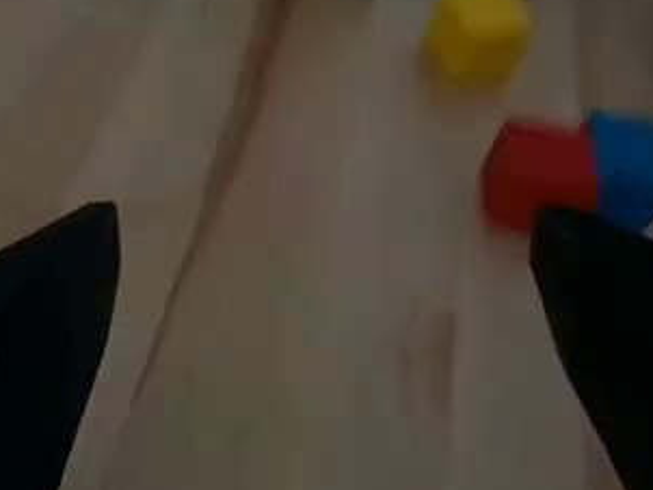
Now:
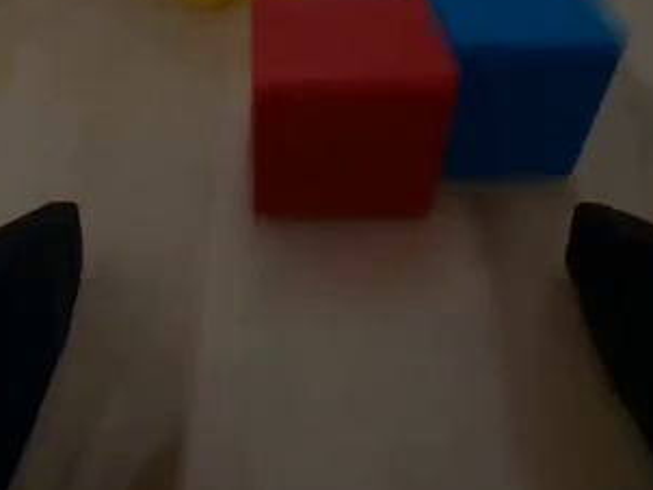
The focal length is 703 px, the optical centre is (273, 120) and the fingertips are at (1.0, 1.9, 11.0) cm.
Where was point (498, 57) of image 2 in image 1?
[622, 179]
